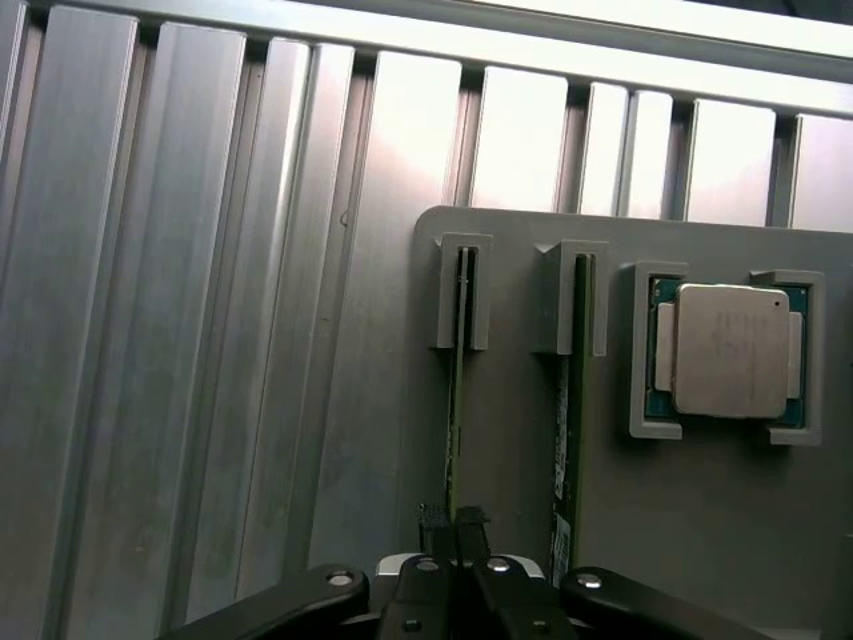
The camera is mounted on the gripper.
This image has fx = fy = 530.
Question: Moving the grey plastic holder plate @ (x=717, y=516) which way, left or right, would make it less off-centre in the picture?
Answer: left

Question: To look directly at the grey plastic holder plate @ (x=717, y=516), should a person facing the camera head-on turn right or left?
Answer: left

